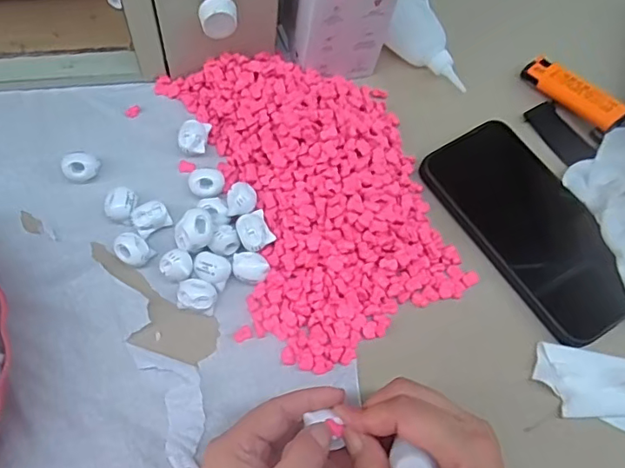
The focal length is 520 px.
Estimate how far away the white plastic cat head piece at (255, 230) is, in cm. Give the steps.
Edges: (243, 214), (260, 250)
True size ≈ 2.7 cm
Size in the image = √((260 - 243)² + (250 - 214)²) = 40 px
Distance = focal length × true size / size in the image = 520 × 2.7 / 40 = 35.1 cm
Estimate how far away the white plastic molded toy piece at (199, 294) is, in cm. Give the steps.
Edges: (176, 290), (217, 300)
True size ≈ 2.7 cm
Size in the image = √((217 - 176)² + (300 - 290)²) = 42 px
Distance = focal length × true size / size in the image = 520 × 2.7 / 42 = 33.4 cm
